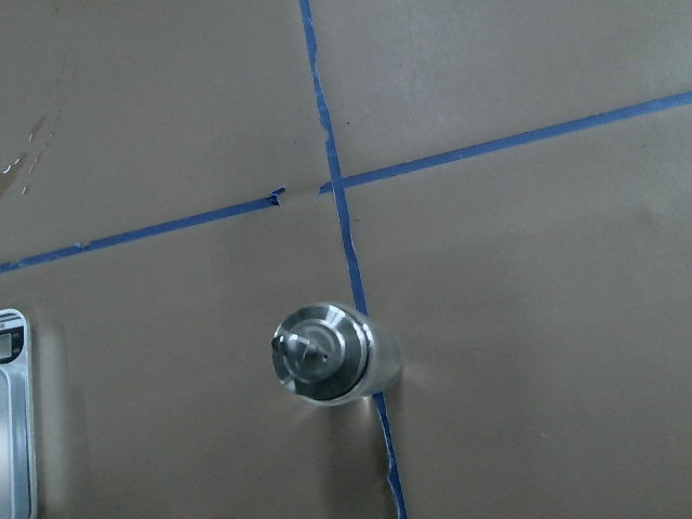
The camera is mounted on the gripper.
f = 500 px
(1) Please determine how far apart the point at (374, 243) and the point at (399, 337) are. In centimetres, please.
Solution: 8.6
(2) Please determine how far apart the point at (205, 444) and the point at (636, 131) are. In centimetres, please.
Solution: 45.8
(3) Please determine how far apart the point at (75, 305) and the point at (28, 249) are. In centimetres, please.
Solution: 8.4
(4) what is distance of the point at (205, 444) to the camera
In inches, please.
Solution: 17.2
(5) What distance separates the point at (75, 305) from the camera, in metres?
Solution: 0.486
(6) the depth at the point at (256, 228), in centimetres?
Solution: 46.9
